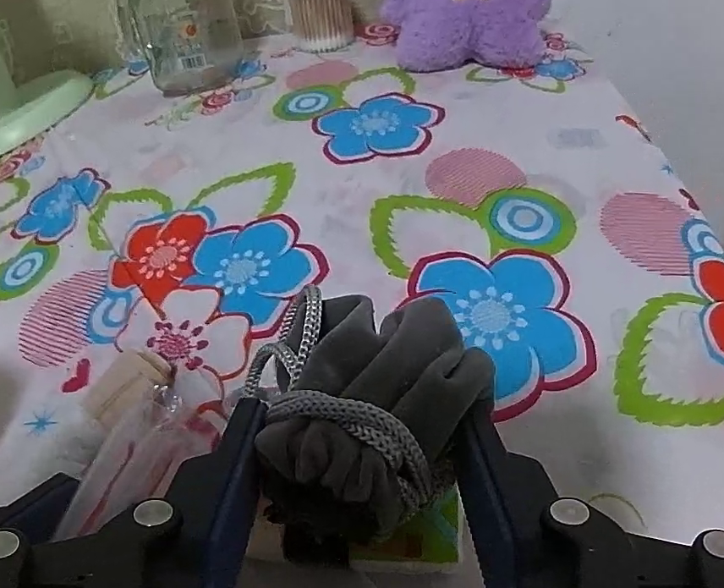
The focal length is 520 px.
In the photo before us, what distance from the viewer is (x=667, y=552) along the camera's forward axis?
0.068 meters

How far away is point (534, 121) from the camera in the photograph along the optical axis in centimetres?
30.4

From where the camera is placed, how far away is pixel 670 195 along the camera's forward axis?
0.790ft

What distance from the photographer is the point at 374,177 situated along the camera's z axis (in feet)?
0.907

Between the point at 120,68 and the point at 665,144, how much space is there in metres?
0.658

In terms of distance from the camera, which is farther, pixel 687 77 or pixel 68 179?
pixel 687 77

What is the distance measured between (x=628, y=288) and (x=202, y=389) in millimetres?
177

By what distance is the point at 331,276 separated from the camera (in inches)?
8.92

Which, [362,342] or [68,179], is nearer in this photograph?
[362,342]

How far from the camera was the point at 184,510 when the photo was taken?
8.0 centimetres

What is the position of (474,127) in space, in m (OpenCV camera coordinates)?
(0.069, -0.102, 0.304)

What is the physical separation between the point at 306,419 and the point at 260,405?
1.5 cm

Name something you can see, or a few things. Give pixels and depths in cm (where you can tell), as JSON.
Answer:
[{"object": "grey braided cord", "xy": [364, 421]}, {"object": "flower-print tablecloth", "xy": [449, 176], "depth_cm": 27.0}, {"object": "clear glass jar", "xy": [187, 15]}]

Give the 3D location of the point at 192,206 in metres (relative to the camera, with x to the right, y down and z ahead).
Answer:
(-0.096, -0.049, 0.281)

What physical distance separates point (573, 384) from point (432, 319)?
82 mm

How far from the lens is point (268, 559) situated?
5.11 inches

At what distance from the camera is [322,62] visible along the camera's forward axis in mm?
408

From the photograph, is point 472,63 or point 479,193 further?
point 472,63
